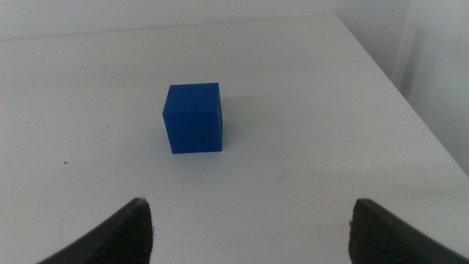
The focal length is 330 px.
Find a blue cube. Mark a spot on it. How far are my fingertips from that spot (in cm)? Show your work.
Where the fingertips would meet: pixel (250, 223), depth ≈ 11.9 cm
Blue cube: pixel (192, 116), depth ≈ 30.3 cm
Forward = object depth - fingertip depth = 30.3 - 11.9 = 18.4 cm
Right of the fingertips ≈ -4.2 cm
Down from the fingertips ≈ -4.7 cm
Total distance = sqrt(forward^2 + right^2 + down^2) = sqrt(18.4^2 + (-4.2)^2 + (-4.7)^2) = 19.4 cm
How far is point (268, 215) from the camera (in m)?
0.269
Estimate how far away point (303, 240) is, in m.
0.249
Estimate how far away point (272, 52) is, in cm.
50.2
